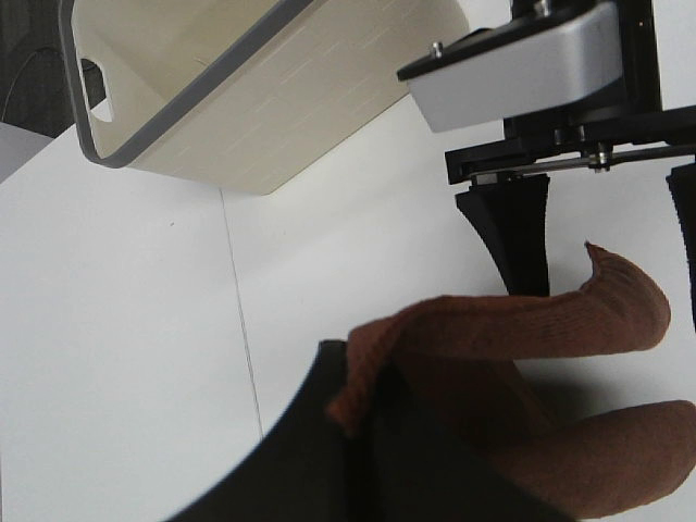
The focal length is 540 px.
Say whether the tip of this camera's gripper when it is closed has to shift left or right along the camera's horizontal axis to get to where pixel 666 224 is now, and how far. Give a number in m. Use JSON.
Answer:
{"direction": "right", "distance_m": 0.246}

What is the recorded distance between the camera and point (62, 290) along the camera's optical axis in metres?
0.877

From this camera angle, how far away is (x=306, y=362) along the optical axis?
0.586 metres

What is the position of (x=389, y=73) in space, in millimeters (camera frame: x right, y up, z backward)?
(42, 157, -516)

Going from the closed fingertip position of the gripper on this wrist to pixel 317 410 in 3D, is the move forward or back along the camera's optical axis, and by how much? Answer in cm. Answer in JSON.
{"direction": "back", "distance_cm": 3.4}

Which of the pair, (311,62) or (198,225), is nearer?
(311,62)

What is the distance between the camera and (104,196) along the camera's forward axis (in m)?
0.850

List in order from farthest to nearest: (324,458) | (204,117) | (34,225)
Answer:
(34,225) → (204,117) → (324,458)

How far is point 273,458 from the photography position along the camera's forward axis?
0.074 meters

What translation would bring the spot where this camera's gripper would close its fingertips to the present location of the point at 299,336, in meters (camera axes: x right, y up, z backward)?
(-0.051, -0.079, -0.475)

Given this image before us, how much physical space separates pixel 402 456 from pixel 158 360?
0.711 metres

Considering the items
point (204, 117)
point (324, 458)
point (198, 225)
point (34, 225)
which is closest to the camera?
point (324, 458)

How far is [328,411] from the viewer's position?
0.283ft

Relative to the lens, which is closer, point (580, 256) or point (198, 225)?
point (580, 256)

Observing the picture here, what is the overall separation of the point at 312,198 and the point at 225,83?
20.1 cm

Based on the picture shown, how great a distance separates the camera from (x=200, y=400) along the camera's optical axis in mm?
666

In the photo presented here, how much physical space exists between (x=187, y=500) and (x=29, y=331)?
0.459 meters

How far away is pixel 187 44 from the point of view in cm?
72.7

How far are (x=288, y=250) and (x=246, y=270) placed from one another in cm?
6.9

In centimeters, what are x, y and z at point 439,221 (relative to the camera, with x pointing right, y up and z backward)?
(9.2, 1.6, -52.2)

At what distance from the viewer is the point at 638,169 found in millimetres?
433

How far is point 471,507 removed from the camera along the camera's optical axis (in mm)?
60

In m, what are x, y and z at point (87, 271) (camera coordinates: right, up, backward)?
(-0.404, -0.053, -0.845)

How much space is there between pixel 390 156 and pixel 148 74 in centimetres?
33.2

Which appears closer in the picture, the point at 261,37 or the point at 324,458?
the point at 324,458

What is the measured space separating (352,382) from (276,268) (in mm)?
541

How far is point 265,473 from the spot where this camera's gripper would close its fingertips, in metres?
0.052
